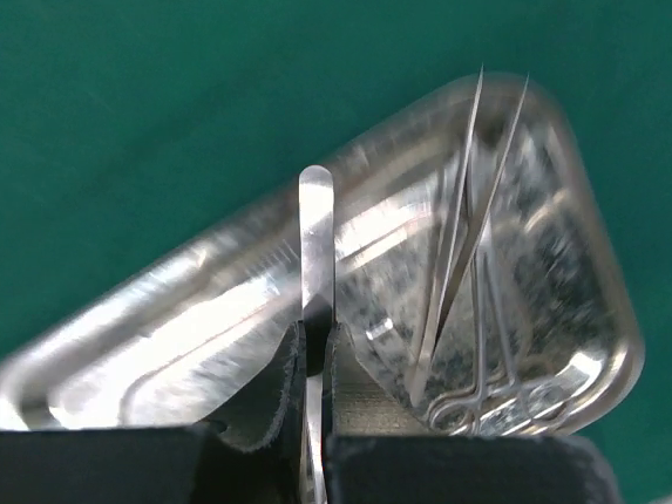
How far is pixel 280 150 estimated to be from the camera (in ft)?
0.518

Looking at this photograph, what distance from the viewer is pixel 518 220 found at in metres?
0.177

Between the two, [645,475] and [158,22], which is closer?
[158,22]

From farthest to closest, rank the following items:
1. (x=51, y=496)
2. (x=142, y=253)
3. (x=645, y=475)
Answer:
1. (x=645, y=475)
2. (x=142, y=253)
3. (x=51, y=496)

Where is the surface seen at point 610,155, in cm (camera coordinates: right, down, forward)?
(10.6, -3.7, 17.2)

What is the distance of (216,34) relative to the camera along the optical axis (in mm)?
144

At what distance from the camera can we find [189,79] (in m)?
0.147

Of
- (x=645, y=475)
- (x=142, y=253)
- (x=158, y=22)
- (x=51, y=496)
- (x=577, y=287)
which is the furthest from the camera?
(x=645, y=475)

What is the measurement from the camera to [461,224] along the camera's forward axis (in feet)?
0.574

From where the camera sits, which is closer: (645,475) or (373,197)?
(373,197)

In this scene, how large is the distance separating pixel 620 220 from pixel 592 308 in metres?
0.039

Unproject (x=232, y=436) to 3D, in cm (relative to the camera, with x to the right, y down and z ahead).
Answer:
(-1.5, 2.6, 6.5)

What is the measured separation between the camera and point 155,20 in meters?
0.140

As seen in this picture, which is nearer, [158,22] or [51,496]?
[51,496]

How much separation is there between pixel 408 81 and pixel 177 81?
0.249 feet

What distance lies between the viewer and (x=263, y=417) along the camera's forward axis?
7.6cm

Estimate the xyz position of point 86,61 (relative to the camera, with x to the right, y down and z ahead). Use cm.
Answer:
(-7.7, -5.9, 14.3)

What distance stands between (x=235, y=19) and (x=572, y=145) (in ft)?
0.419

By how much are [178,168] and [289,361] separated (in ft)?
0.280

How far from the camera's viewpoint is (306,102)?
0.153 metres

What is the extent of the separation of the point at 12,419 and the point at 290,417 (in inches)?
6.48

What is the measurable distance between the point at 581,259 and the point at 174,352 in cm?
16.8

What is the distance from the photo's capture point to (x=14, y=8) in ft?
0.446
